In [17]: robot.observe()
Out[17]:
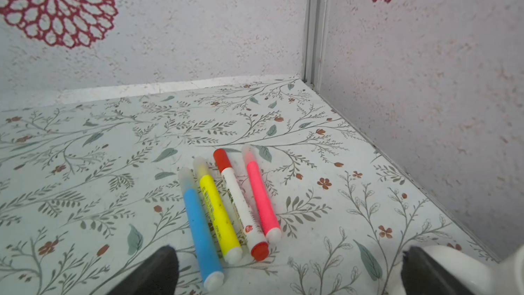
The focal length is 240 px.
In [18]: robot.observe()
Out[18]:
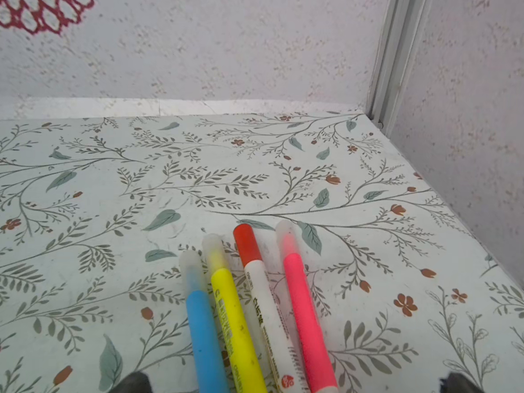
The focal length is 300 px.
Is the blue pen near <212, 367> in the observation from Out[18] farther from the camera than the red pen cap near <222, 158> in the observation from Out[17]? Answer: No
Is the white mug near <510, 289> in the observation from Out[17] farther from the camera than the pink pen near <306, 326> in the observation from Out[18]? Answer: No
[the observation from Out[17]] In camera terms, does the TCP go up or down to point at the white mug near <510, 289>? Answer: down
